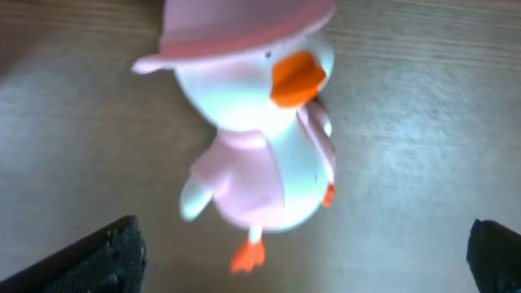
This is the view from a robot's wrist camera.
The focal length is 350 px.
> Say the move that gets the fingers lined up with the duck @ (247, 54). Measure in cm.
1.7 cm to the left and 4.5 cm up, then it's aligned.
> How far in the gripper's pointing direction does the duck @ (247, 54) lie beyond the fingertips (cm)?
Approximately 2.1 cm.
